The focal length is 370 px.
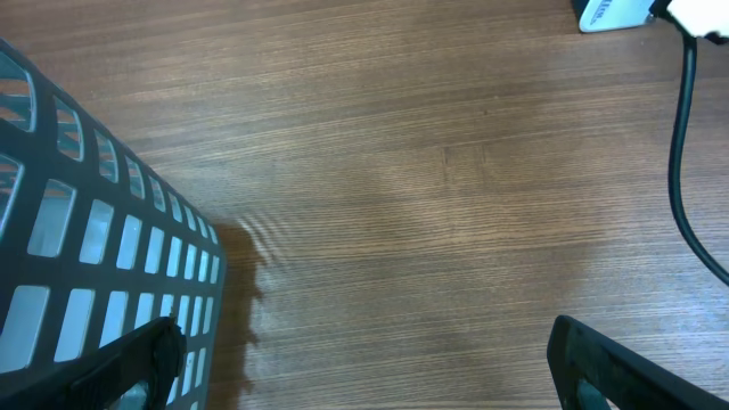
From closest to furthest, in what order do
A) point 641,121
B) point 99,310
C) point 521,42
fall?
point 99,310 < point 641,121 < point 521,42

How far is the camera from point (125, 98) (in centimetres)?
39.4

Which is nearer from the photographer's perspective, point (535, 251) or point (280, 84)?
point (535, 251)

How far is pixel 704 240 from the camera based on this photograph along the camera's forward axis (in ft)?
1.048

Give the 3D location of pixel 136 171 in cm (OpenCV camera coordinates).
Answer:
(-11.9, -1.8, 18.9)

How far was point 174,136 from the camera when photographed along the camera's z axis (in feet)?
1.242

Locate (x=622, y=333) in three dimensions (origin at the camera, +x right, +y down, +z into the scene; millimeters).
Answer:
(213, 105, 303)

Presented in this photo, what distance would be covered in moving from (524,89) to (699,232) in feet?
0.659

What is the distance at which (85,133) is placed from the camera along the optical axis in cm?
14.9

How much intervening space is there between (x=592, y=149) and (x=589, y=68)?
0.296 ft

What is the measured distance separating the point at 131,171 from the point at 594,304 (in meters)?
0.351

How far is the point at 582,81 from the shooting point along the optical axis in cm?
36.9

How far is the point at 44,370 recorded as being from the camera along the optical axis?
12.8 centimetres

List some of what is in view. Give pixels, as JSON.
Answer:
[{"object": "scanner", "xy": [611, 11]}]

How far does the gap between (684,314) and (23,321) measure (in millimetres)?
423

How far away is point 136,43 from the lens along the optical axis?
0.414 meters

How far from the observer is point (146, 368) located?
81 millimetres

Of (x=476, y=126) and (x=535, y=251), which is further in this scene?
(x=476, y=126)
